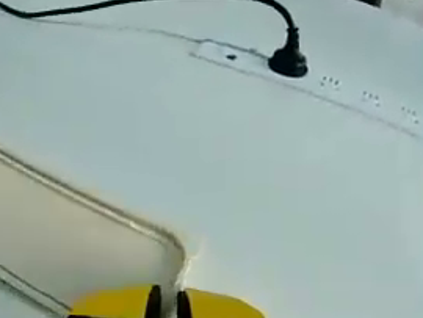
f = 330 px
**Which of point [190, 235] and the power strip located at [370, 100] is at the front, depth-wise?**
point [190, 235]

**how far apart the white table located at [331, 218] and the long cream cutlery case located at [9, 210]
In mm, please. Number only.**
161

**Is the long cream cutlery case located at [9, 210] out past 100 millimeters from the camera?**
Yes.

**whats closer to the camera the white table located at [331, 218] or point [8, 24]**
white table located at [331, 218]

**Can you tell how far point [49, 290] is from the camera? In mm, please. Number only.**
113

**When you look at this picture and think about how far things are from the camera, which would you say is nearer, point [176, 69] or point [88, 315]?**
point [88, 315]

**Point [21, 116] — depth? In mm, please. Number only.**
196

